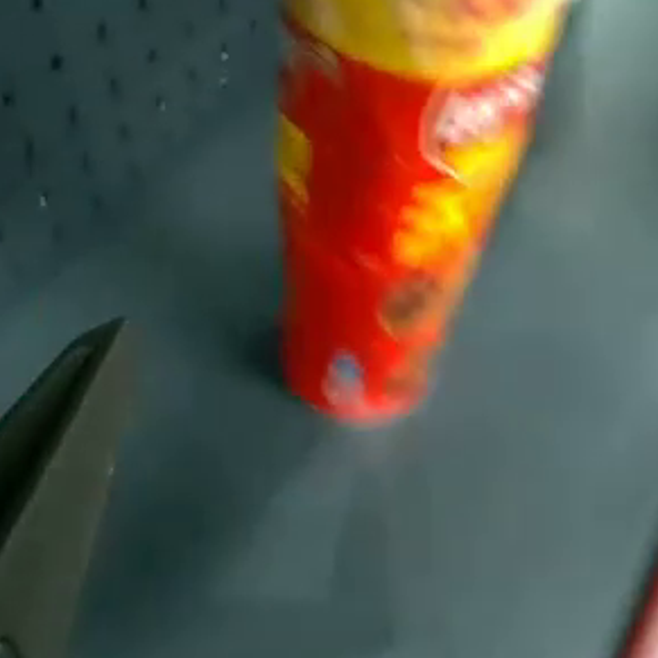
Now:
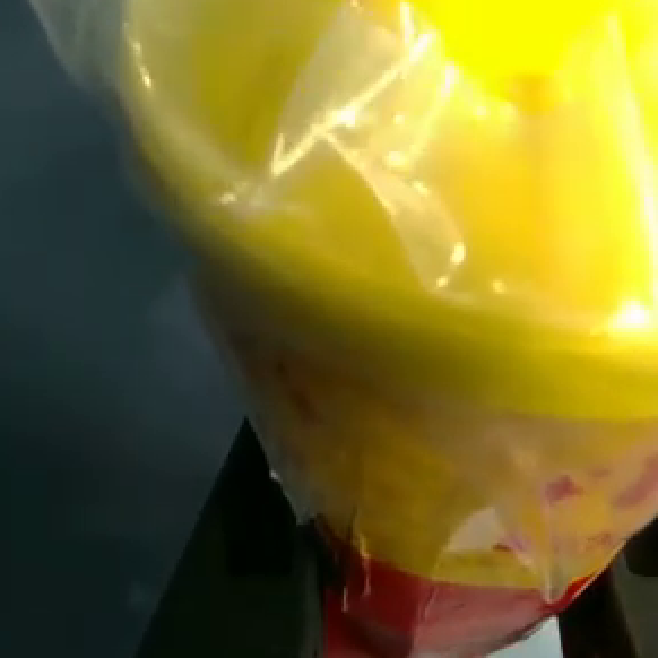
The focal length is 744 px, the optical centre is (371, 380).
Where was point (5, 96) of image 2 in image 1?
hidden
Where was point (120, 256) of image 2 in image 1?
hidden
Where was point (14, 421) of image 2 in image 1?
hidden
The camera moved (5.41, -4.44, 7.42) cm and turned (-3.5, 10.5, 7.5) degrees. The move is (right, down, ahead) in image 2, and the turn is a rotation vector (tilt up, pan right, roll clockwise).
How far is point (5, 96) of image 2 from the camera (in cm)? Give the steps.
In image 1: hidden, so can't triangulate
Depth ≈ 32.3 cm
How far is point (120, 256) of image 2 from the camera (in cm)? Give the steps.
In image 1: hidden, so can't triangulate
Depth ≈ 29.1 cm
